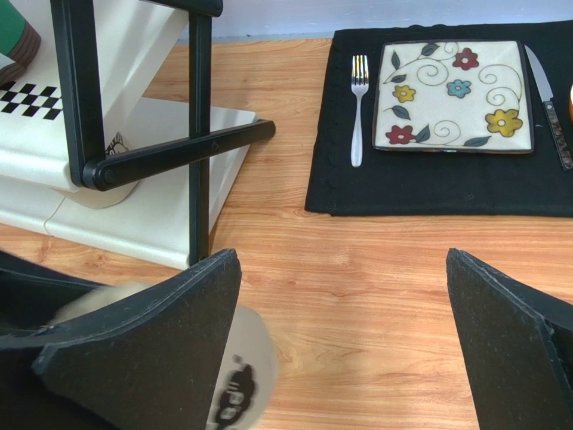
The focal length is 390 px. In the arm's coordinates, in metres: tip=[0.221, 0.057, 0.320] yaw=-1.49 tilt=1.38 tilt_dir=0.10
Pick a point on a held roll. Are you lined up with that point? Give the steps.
Held roll: at (248, 376)
Going straight down, the gripper lands at: (375, 364)
Offset right in the picture ≈ -0.077 m
Offset up in the picture ≈ -0.030 m
Picture right, in the arm's axes = (cos(yaw), sin(yaw)) = (cos(-1.49), sin(-1.49)) = (0.081, -0.997)
Picture up, in the arm's axes = (-sin(yaw), cos(yaw)) = (0.997, 0.081)
Move = offset right * picture right + offset up * picture up = -0.077 * (0.081, -0.997) + (-0.030) * (0.997, 0.081) = (-0.036, 0.074) m
New position = tip + move = (0.221, 0.057) + (-0.036, 0.074) = (0.185, 0.131) m
Distance to move = sqrt((-0.036)^2 + 0.074^2) = 0.082 m
Lined up (within 0.02 m)? 0.082 >= 0.02, so no
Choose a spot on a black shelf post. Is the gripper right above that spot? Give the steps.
Black shelf post: at (201, 134)
Going straight down, the gripper lands at: (375, 364)
Offset right in the picture ≈ -0.179 m
Offset up in the picture ≈ 0.228 m
Picture right, in the arm's axes = (cos(yaw), sin(yaw)) = (cos(-1.49), sin(-1.49)) = (0.081, -0.997)
Picture up, in the arm's axes = (-sin(yaw), cos(yaw)) = (0.997, 0.081)
Move = offset right * picture right + offset up * picture up = -0.179 * (0.081, -0.997) + 0.228 * (0.997, 0.081) = (0.213, 0.197) m
New position = tip + move = (0.221, 0.057) + (0.213, 0.197) = (0.434, 0.254) m
Distance to move = sqrt(0.213^2 + 0.197^2) = 0.290 m
Lined up (within 0.02 m)? 0.290 >= 0.02, so no
